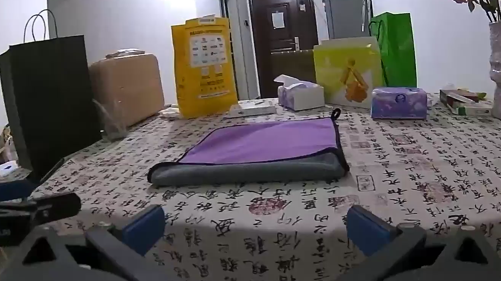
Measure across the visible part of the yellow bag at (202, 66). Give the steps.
Physical span ~ 19.0 cm
Edges: (174, 70), (232, 63)
Span in pixels = sqrt((232 - 174)**2 + (70 - 63)**2) = 58 px
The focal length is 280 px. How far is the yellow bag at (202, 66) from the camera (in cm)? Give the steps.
Distance = focal length * physical span / span in pixels = 280 * 19.0 / 58 = 91.7 cm
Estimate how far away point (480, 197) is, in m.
0.257
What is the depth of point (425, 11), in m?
1.249
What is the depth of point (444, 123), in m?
0.529
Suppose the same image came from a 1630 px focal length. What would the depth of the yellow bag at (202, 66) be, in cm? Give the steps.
Distance = focal length * physical span / span in pixels = 1630 * 19.0 / 58 = 534.0 cm
